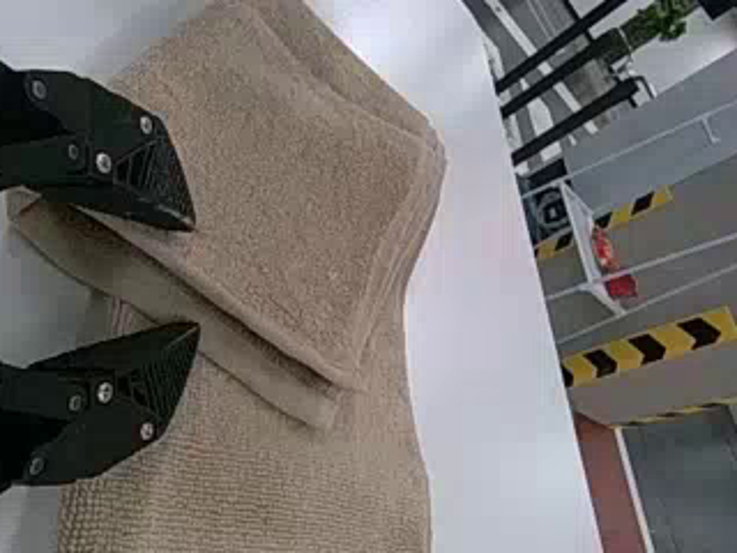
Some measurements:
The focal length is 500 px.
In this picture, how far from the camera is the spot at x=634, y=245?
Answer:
85.0 in
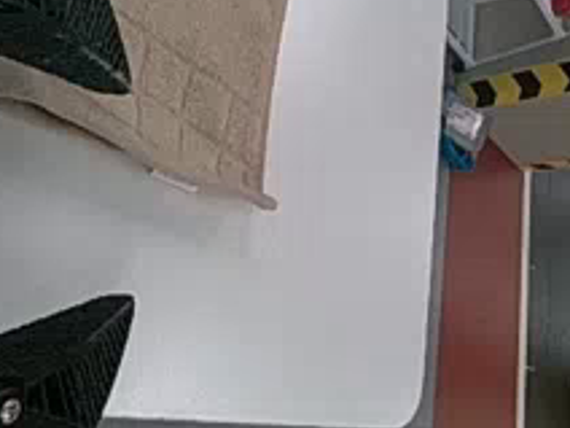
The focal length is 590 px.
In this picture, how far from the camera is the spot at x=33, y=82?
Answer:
10.1 in
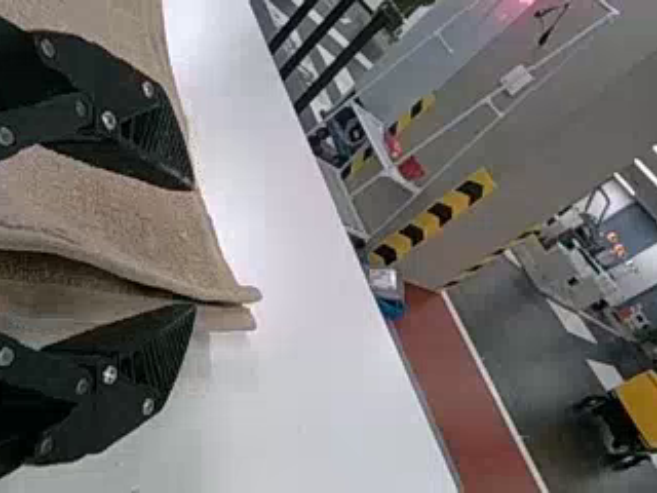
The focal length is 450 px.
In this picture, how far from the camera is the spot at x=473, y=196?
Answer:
86.0 in
